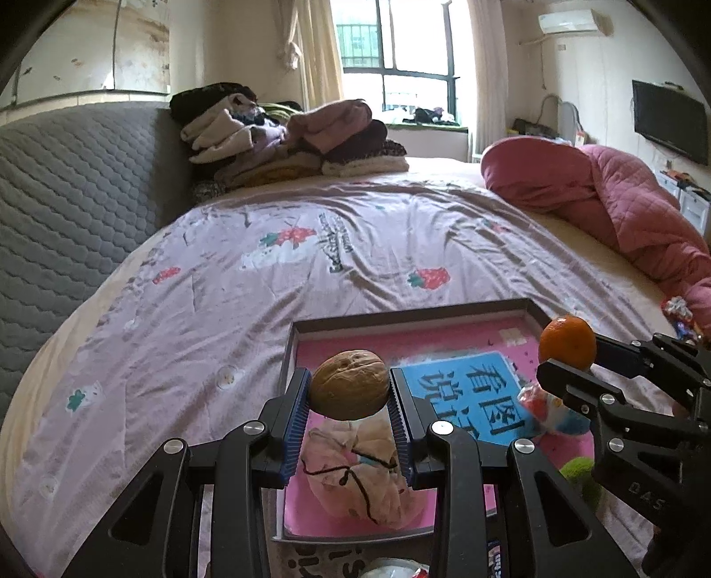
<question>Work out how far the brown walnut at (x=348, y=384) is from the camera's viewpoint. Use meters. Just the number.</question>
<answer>0.10</answer>
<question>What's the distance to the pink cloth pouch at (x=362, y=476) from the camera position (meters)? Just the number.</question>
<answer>0.14</answer>
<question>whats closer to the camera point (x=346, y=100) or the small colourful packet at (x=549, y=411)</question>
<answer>small colourful packet at (x=549, y=411)</answer>
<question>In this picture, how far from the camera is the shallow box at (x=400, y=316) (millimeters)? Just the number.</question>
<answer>306</answer>
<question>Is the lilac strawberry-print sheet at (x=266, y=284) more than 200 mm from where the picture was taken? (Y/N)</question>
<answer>Y</answer>
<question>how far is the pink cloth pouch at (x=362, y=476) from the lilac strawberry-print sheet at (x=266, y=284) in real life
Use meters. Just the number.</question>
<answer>0.32</answer>
